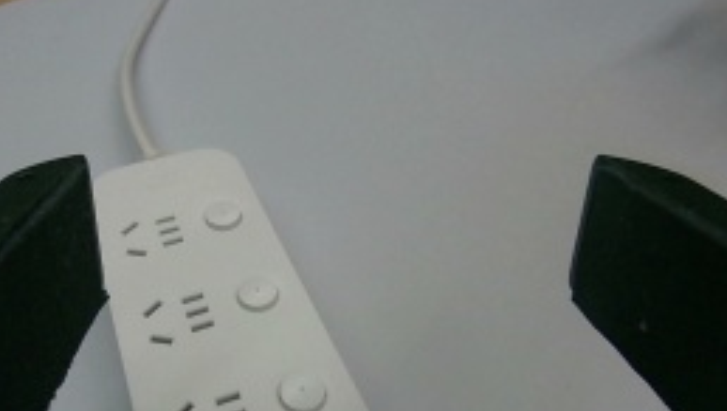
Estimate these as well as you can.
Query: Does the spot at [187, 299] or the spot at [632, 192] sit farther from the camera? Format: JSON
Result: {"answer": "spot at [187, 299]"}
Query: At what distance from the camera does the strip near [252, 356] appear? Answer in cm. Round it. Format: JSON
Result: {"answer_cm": 20}
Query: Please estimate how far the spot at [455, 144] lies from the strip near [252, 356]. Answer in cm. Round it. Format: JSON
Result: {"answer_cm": 19}
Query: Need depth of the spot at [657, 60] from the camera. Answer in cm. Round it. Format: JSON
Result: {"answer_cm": 43}
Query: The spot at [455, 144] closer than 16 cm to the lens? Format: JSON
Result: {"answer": false}
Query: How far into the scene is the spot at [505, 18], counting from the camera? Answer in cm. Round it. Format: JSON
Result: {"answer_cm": 46}
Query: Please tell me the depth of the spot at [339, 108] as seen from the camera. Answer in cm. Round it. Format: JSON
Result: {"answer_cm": 36}
